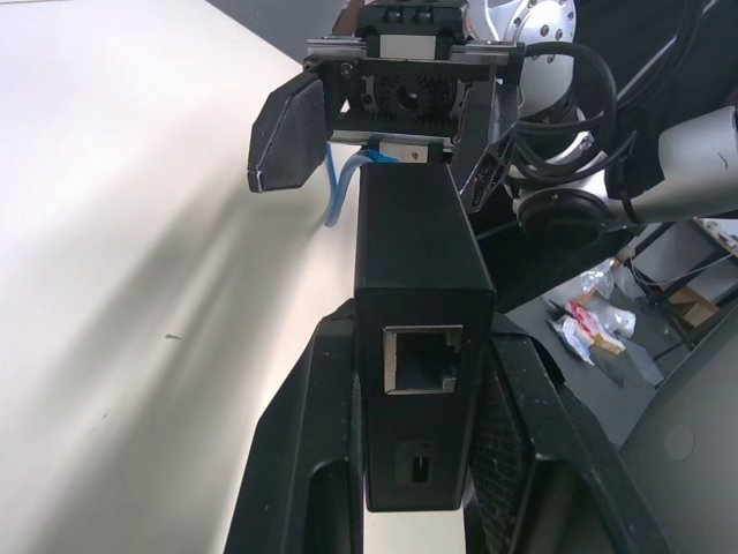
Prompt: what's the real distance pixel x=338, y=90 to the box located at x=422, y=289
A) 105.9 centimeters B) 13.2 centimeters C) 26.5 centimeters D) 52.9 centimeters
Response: B)

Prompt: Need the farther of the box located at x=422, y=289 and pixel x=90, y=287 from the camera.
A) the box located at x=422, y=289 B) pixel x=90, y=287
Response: B)

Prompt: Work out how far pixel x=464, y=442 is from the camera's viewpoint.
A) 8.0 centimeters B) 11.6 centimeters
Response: A)

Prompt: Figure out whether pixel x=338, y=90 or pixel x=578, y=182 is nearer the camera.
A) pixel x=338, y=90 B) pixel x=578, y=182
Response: A)

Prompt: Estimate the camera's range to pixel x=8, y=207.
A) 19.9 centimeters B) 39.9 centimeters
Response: A)

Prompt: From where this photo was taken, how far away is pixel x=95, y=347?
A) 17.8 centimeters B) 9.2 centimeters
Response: A)

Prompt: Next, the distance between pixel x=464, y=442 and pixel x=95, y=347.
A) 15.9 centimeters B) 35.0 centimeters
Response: A)

